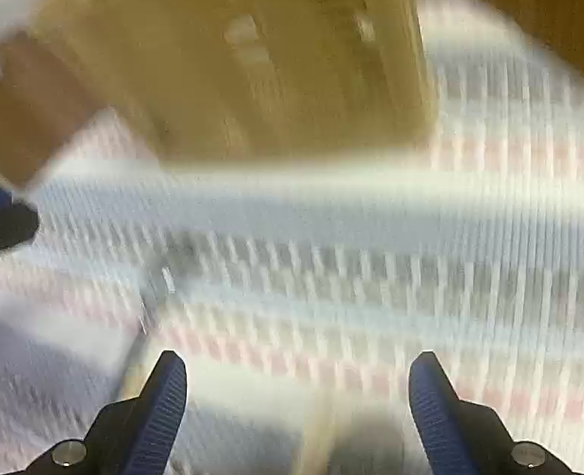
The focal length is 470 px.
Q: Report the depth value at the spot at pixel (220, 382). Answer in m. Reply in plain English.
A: 0.234 metres.
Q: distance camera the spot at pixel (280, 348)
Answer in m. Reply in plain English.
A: The spot at pixel (280, 348) sits about 0.231 metres away.
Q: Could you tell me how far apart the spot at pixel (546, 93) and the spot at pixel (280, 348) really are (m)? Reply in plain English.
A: It comes to 0.213 metres.
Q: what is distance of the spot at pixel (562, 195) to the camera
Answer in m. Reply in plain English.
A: The depth is 0.211 metres.
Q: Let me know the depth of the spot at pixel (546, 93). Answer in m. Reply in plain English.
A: Roughly 0.239 metres.
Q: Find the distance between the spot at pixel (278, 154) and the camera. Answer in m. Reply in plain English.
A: Somewhere near 0.274 metres.
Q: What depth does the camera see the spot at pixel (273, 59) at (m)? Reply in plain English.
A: About 0.203 metres from the camera.
